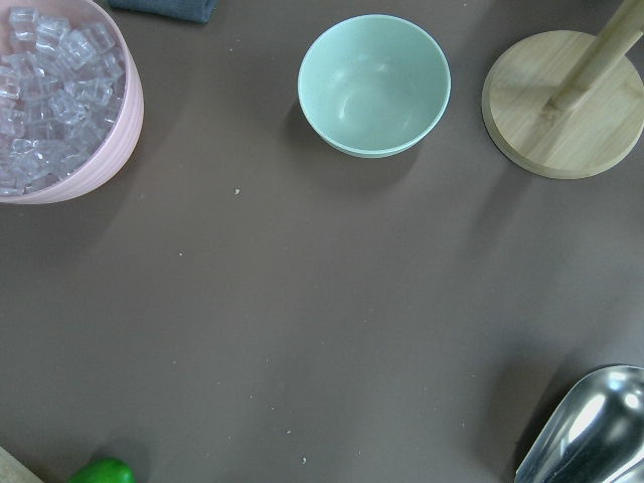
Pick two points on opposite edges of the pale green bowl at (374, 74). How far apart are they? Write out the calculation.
True size ≈ 13.1 cm
Edge pixels: (323, 34), (424, 135)
Size in the image = √((424 − 323)² + (135 − 34)²) = 143 px
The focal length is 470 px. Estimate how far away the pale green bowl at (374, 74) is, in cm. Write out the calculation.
Distance from the camera = focal length × true size / size in the image = 470 × 13.1 / 143 = 43.1 cm
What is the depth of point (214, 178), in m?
0.47
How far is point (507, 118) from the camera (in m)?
0.44
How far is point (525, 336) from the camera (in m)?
0.41
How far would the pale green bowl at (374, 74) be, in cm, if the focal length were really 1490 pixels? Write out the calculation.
Distance from the camera = focal length × true size / size in the image = 1490 × 13.1 / 143 = 136.5 cm
